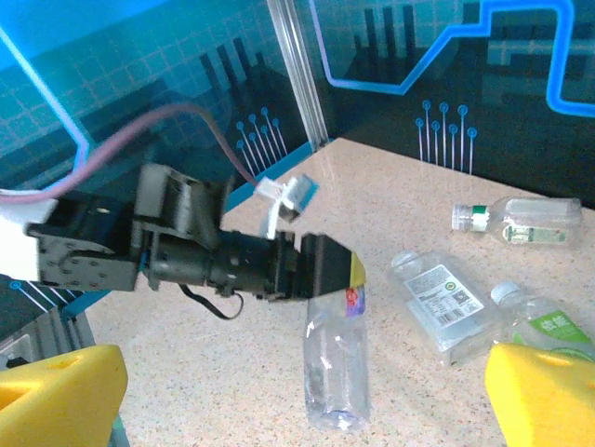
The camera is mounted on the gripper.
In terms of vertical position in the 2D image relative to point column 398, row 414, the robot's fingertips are further up.
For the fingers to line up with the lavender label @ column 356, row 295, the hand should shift 0.05 m to the right.
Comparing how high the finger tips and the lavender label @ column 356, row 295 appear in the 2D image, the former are lower.
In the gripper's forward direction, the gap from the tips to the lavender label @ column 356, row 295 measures 0.21 m.
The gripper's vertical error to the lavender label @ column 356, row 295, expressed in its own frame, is 0.14 m down.
